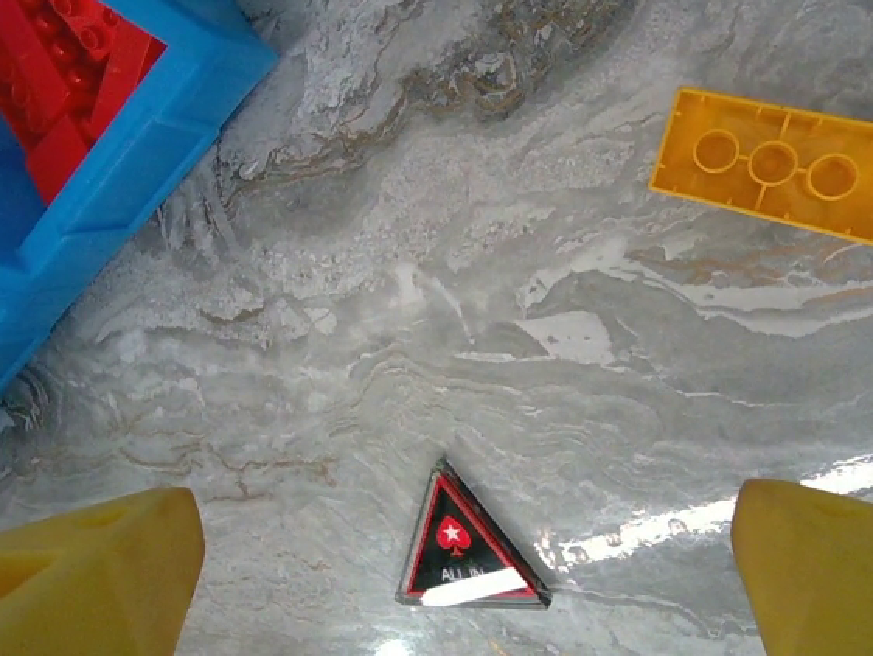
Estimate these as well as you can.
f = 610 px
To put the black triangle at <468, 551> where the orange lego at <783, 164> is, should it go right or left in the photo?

right

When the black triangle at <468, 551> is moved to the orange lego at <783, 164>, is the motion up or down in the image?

up

